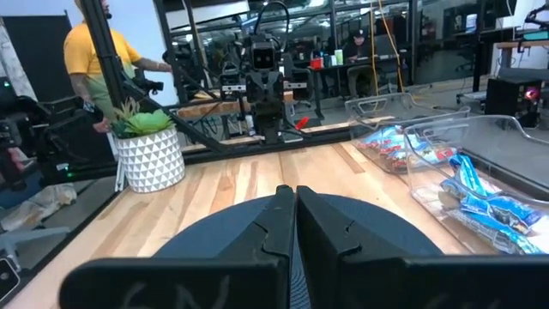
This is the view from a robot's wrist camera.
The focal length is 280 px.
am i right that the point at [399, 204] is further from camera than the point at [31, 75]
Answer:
No.
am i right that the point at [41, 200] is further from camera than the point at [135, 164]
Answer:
Yes.
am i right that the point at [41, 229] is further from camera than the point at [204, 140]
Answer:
Yes.
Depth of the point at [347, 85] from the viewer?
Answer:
Approx. 484 cm.
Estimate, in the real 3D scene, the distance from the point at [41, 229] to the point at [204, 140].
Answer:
Approx. 227 cm.
